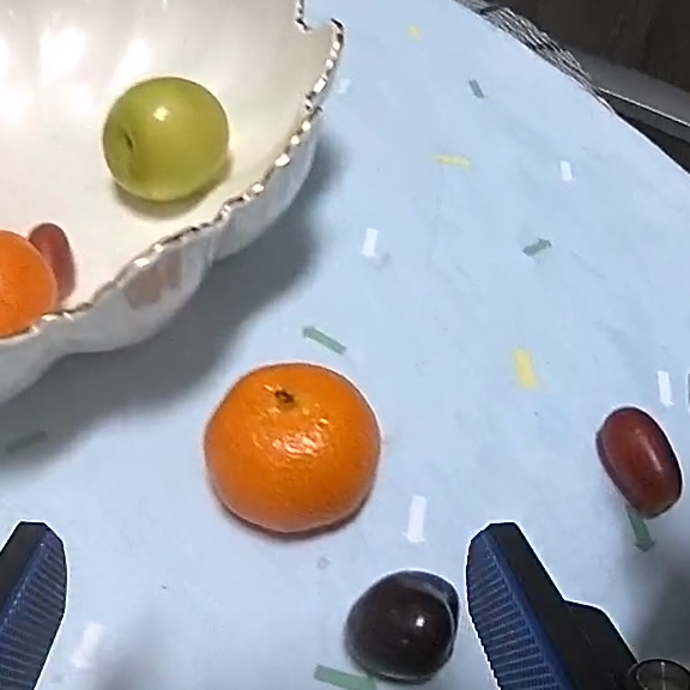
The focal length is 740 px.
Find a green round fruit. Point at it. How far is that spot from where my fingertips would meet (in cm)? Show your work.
Where the fingertips would meet: pixel (262, 533), depth ≈ 13.1 cm
Green round fruit: pixel (164, 133), depth ≈ 25.4 cm
Ahead = object depth - fingertip depth = 25.4 - 13.1 = 12.3 cm
Right of the fingertips ≈ -3.5 cm
Down from the fingertips ≈ -10.9 cm
Straight-line distance = √(ahead² + right² + down²) = √(12.3² + (-3.5)² + (-10.9)²) = 16.8 cm
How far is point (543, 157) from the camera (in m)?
0.291
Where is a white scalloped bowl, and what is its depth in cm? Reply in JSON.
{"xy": [31, 52], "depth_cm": 34.3}
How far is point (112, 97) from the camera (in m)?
0.337
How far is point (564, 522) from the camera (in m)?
0.190
